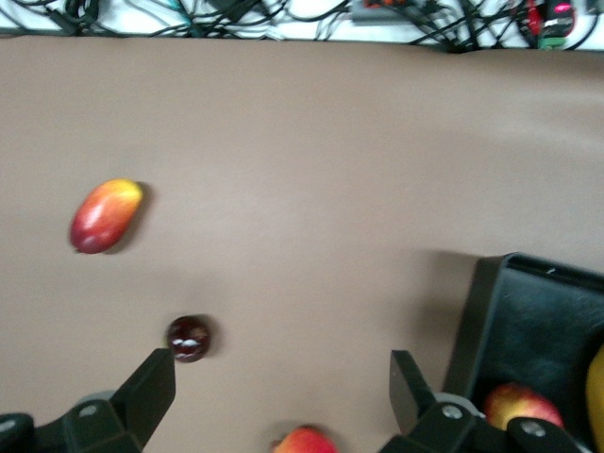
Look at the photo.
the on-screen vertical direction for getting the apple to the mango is up
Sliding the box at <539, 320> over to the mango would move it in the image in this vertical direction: up.
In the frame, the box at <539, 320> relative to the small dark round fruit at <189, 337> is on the right.
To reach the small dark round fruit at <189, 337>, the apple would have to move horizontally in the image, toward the left.
